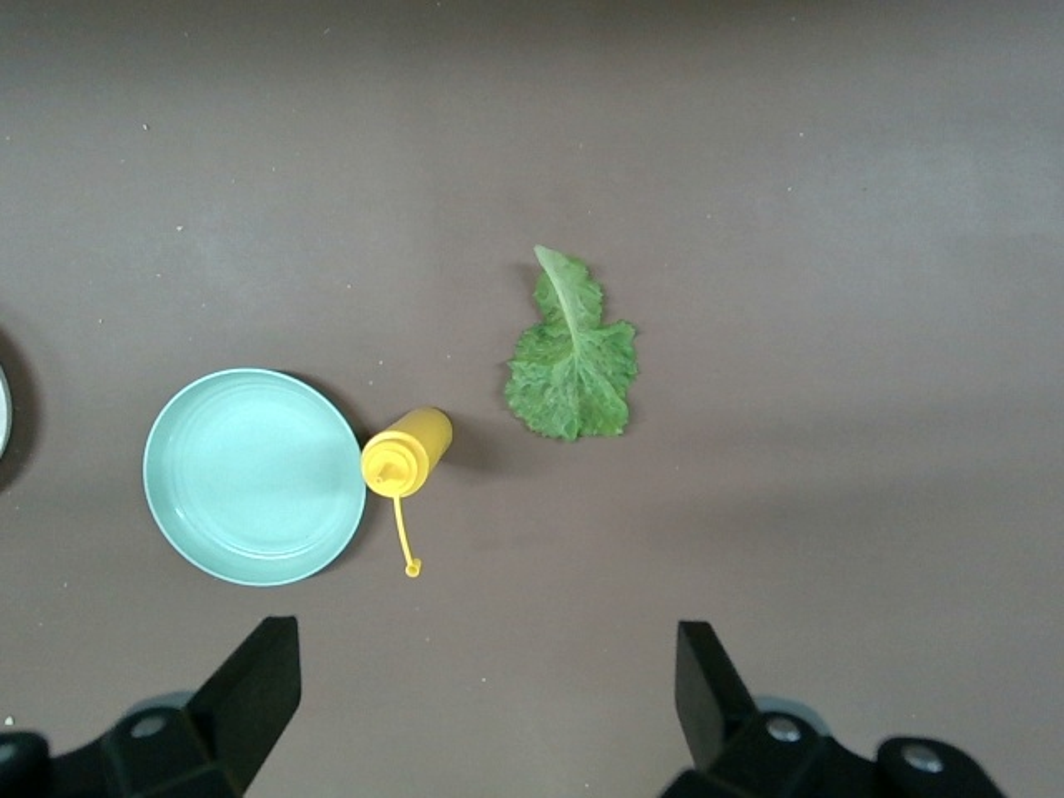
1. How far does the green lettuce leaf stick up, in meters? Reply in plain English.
As it sits, the green lettuce leaf is 0.037 m tall.
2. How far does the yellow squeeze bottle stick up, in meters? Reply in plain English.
The yellow squeeze bottle rises 0.156 m from the table.
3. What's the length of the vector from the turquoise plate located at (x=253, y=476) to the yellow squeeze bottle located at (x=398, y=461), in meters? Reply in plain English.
The direct distance between the turquoise plate located at (x=253, y=476) and the yellow squeeze bottle located at (x=398, y=461) works out to 0.230 m.
